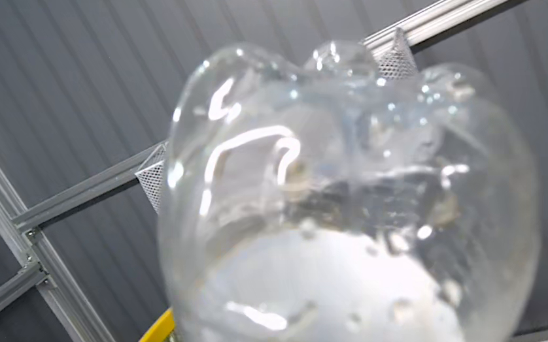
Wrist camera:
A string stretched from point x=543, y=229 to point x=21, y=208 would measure 928 mm.
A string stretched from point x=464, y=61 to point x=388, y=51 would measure 105 mm.
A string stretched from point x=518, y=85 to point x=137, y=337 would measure 853 mm.
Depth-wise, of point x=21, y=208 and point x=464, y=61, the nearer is point x=464, y=61.
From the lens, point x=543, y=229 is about 571 mm away.
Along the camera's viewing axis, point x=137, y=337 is 967 mm out.
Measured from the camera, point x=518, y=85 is 514 mm away.
